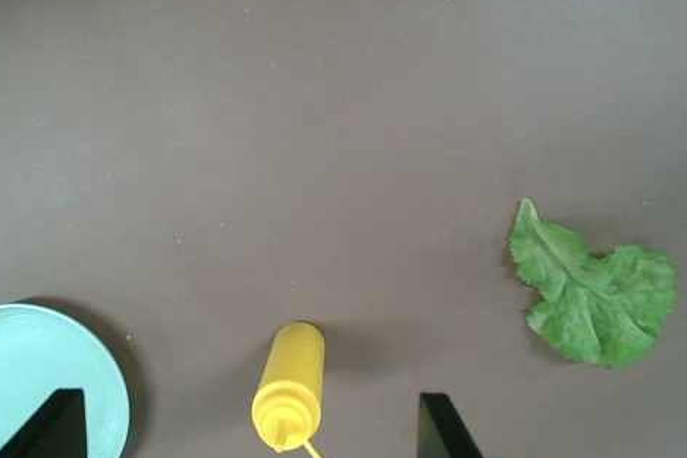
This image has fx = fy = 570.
If the camera photo were rotated 360 degrees, which side of the yellow squeeze bottle at [285, 405] would the leaf appear on: right or left?

right

Taking the top-left corner as the origin, which would have the maximum y pixel coordinate, the leaf or the yellow squeeze bottle at [285, 405]?

the yellow squeeze bottle

